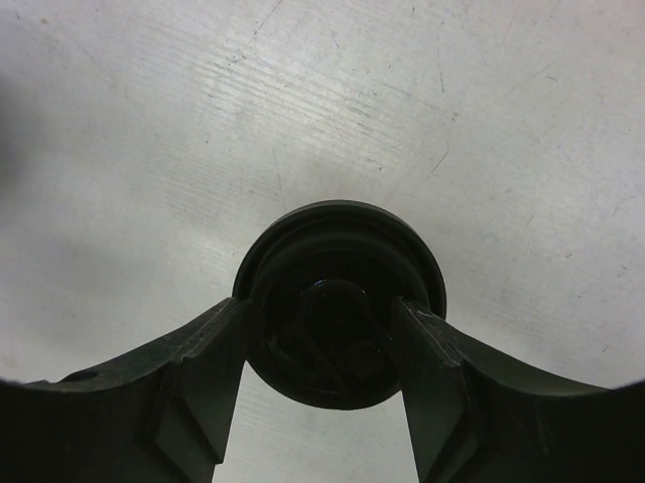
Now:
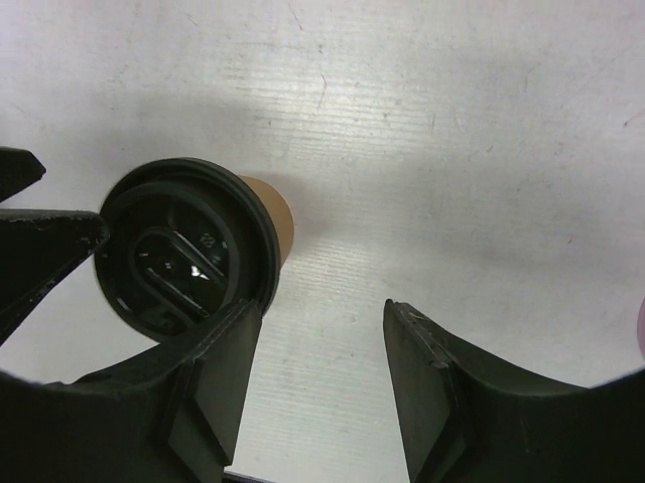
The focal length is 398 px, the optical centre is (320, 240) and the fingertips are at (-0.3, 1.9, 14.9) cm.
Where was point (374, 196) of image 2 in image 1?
[455, 268]
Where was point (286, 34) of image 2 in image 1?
[427, 90]
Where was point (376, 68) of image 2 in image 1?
[498, 153]
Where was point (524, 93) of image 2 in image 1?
[612, 217]
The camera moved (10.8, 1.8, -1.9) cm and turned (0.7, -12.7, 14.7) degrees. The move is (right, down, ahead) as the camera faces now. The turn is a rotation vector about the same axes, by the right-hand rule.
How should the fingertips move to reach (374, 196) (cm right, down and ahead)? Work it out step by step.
Same point in image 1: (455, 268)
Lens distortion: small
Corrected for the turn = (455, 268) rotated by (-0.7, 12.7, -14.7) degrees = (566, 225)
Shift in x = 566 - 374 = 192 px
Pixels from centre = 566 - 320 = 246 px
Depth = (focal length * move right - pixels from centre * move ahead) / shift = (398 * 10.8 - 246 * (-1.9)) / 192 = (4298.4 - (-467.4)) / 192 = 4765.8 / 192 = 24.8 cm
Right of the camera = (x - centre x) * depth / focal length = (374 - 320) * 24.8 / 398 = 3.4 cm
Down from the camera = (y - centre y) * depth / focal length = (196 - 240) * 24.8 / 398 = -2.7 cm
From the fingertips = (right, down, depth) - fingertips = (3.4, -2.7, 24.8) - (-0.3, 1.9, 14.9) = (3.7, -4.6, 9.9) cm
Between the fingers? no
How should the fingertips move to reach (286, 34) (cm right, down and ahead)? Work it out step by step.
Same point in image 1: (427, 90)
Lens distortion: small
Corrected for the turn = (427, 90) rotated by (-0.7, 12.7, -14.7) degrees = (481, 48)
Shift in x = 481 - 286 = 195 px
Pixels from centre = 481 - 320 = 161 px
Depth = (focal length * move right - pixels from centre * move ahead) / shift = (398 * 10.8 - 161 * (-1.9)) / 195 = (4298.4 - (-305.9)) / 195 = 4604.3 / 195 = 23.6 cm
Right of the camera = (x - centre x) * depth / focal length = (286 - 320) * 23.6 / 398 = -2.0 cm
Down from the camera = (y - centre y) * depth / focal length = (34 - 240) * 23.6 / 398 = -12.2 cm
From the fingertips = (right, down, depth) - fingertips = (-2.0, -12.2, 23.6) - (-0.3, 1.9, 14.9) = (-1.7, -14.1, 8.7) cm
Between the fingers? no
